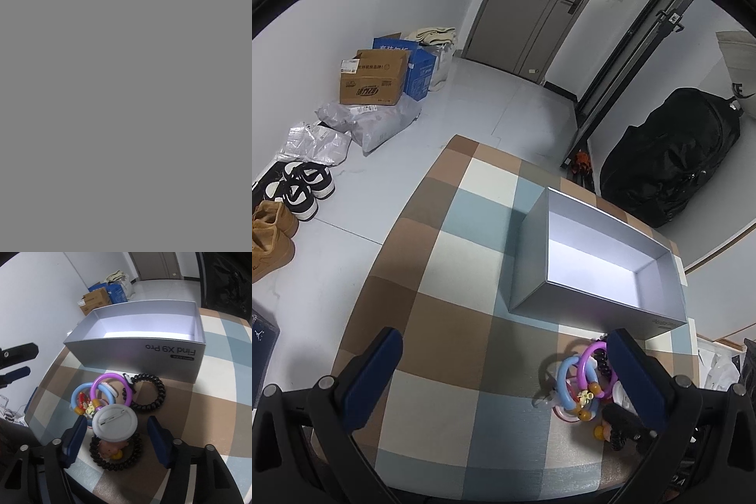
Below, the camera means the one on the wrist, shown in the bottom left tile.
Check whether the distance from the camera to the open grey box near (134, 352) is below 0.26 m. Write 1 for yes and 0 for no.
1
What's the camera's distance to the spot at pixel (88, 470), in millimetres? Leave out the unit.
106
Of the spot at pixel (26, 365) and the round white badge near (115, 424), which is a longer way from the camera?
spot at pixel (26, 365)
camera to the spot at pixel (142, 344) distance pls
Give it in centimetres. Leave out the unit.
11
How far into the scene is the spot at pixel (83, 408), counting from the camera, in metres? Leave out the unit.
0.14
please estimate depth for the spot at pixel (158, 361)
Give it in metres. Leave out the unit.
0.12
